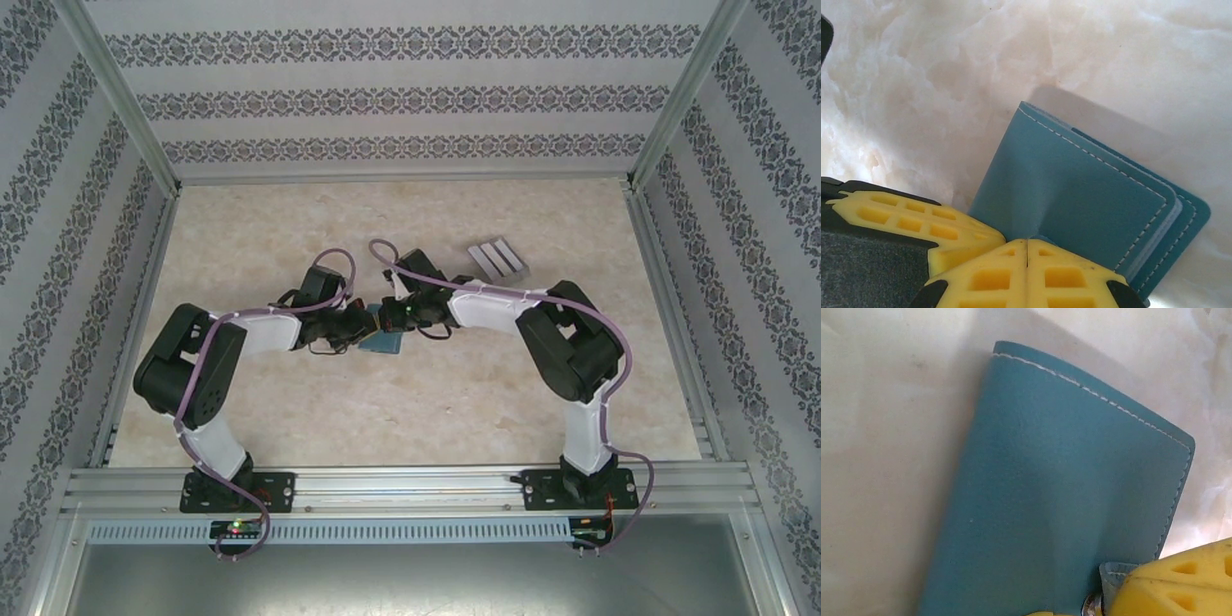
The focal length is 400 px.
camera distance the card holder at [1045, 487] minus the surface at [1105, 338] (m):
-0.024
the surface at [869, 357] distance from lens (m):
0.072
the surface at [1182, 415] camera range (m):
0.143
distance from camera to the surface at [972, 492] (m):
0.077
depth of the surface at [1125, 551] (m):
0.103
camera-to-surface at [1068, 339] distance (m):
0.101
